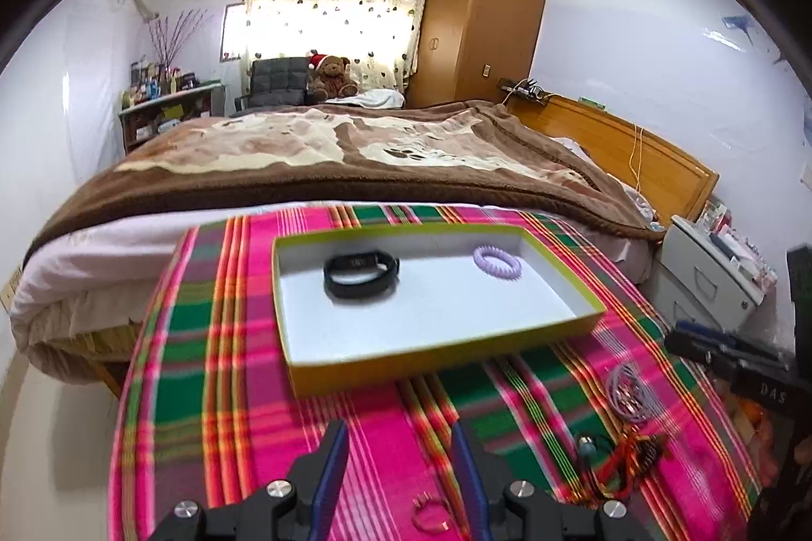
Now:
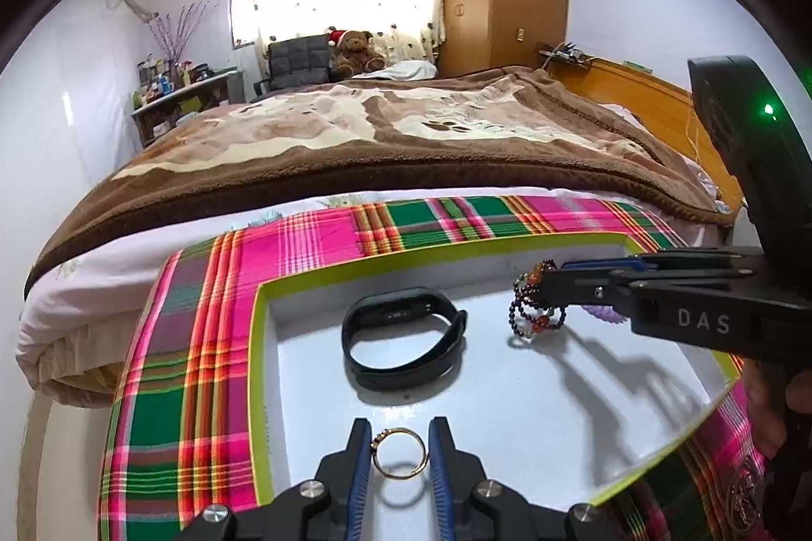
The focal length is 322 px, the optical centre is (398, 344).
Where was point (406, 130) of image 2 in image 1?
[370, 156]
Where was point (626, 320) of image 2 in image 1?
[516, 280]
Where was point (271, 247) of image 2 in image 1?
[271, 226]
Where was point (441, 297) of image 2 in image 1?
[387, 254]
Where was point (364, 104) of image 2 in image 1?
[335, 129]
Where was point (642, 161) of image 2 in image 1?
[577, 186]
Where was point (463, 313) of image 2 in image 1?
[397, 259]
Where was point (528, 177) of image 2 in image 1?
[464, 195]
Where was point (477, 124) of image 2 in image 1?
[433, 153]
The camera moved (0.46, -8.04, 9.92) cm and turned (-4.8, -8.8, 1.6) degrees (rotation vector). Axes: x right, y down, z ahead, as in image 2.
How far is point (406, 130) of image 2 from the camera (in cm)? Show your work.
In image 1: (370, 156)
Lens distortion: too large to triangulate
Depth by eye ≈ 64.1 cm
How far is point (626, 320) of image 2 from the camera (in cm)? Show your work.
In image 1: (516, 280)
Lens distortion: too large to triangulate
Depth by eye ≈ 18.9 cm
